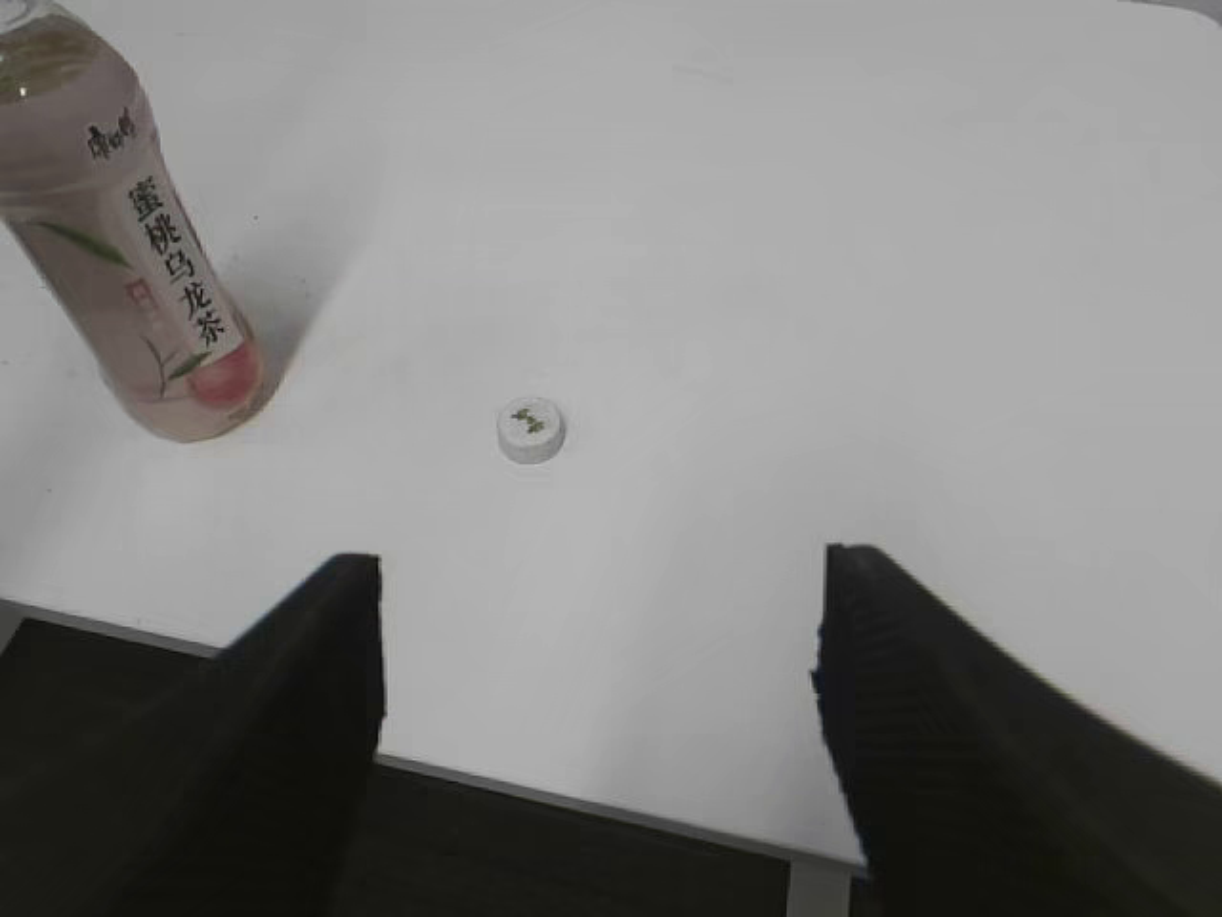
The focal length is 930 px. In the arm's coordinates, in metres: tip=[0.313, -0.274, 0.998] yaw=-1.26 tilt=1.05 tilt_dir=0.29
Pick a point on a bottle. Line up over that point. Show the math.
Bottle: at (90, 205)
Where the gripper would land: (565, 914)
Gap right in the image ~ -0.174 m
Gap up in the image ~ 0.213 m
Image right, in the arm's axes = (cos(yaw), sin(yaw)) = (cos(-1.26), sin(-1.26)) = (0.306, -0.952)
Image up, in the arm's axes = (-sin(yaw), cos(yaw)) = (0.952, 0.306)
Move = gap right * image right + gap up * image up = -0.174 * (0.306, -0.952) + 0.213 * (0.952, 0.306) = (0.150, 0.231) m
New position = tip + move = (0.313, -0.274) + (0.150, 0.231) = (0.463, -0.043) m
Length of the move = sqrt(0.150**2 + 0.231**2) = 0.275 m
Lined up already (within 0.02 m)? 0.275 >= 0.02, so no
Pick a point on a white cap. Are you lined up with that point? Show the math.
White cap: at (527, 425)
Where the gripper would land: (565, 914)
Gap right in the image ~ -0.020 m
Gap up in the image ~ 0.193 m
Image right, in the arm's axes = (cos(yaw), sin(yaw)) = (cos(-1.26), sin(-1.26)) = (0.306, -0.952)
Image up, in the arm's axes = (-sin(yaw), cos(yaw)) = (0.952, 0.306)
Move = gap right * image right + gap up * image up = -0.020 * (0.306, -0.952) + 0.193 * (0.952, 0.306) = (0.178, 0.078) m
New position = tip + move = (0.313, -0.274) + (0.178, 0.078) = (0.491, -0.196) m
Length of the move = sqrt(0.178**2 + 0.078**2) = 0.194 m
Lined up (within 0.02 m)? 0.194 >= 0.02, so no
